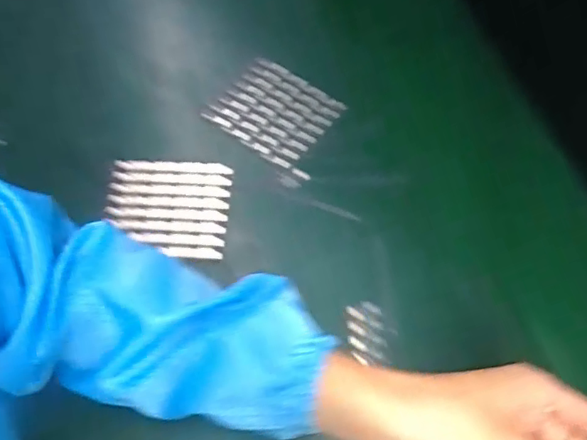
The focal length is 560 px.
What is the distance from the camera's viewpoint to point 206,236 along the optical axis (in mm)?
479

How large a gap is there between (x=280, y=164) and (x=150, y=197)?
0.122 m

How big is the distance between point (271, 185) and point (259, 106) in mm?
90

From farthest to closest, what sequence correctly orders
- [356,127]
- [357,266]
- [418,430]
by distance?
[356,127] > [357,266] > [418,430]

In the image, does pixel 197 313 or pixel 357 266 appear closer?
pixel 197 313

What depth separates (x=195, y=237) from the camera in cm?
47.8

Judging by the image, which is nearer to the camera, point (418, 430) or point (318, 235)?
point (418, 430)

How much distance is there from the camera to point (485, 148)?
549mm

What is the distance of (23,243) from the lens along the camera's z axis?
1.024ft

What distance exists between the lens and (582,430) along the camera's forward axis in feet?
1.134

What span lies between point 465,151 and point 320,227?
16.4 cm

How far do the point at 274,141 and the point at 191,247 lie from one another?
0.426 feet

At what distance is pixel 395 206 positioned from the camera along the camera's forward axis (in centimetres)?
49.3

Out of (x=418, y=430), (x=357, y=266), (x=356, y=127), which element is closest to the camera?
(x=418, y=430)

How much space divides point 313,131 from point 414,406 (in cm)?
29.1

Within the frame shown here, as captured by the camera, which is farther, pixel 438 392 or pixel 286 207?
pixel 286 207

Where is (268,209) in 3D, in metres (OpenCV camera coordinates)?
(-0.022, -0.010, 0.493)

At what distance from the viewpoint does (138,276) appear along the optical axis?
34.5 cm

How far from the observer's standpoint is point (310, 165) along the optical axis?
0.507 metres

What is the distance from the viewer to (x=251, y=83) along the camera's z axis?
551 millimetres

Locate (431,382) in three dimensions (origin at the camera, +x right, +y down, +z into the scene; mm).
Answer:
(78, 92, 318)

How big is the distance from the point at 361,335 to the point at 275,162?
0.175 metres

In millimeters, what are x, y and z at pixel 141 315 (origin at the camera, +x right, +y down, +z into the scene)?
(-89, 56, 325)
